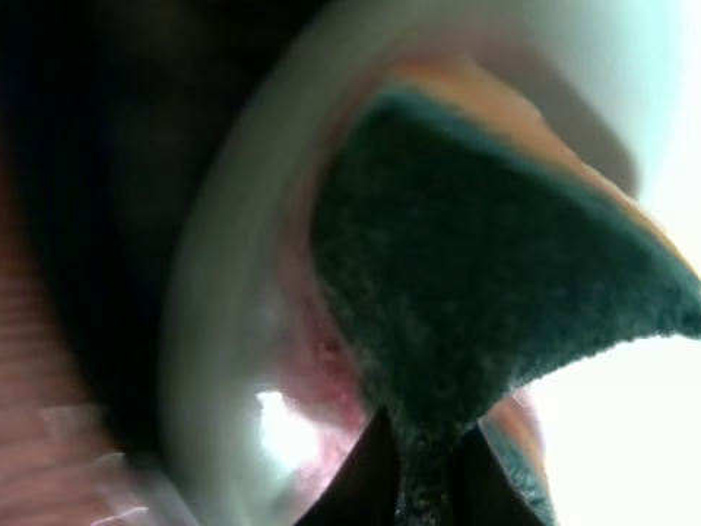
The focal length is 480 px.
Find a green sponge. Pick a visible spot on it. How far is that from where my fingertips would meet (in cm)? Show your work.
Where the fingertips would meet: at (416, 431), depth ≈ 9.5 cm
Green sponge: at (494, 275), depth ≈ 8.3 cm
Forward = object depth - fingertip depth = 8.3 - 9.5 = -1.2 cm
Right of the fingertips ≈ 1.4 cm
Down from the fingertips ≈ -3.2 cm
Total distance = √(forward² + right² + down²) = √((-1.2)² + 1.4² + (-3.2)²) = 3.7 cm
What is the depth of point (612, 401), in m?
0.122
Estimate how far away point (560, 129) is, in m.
0.098
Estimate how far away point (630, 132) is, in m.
0.100
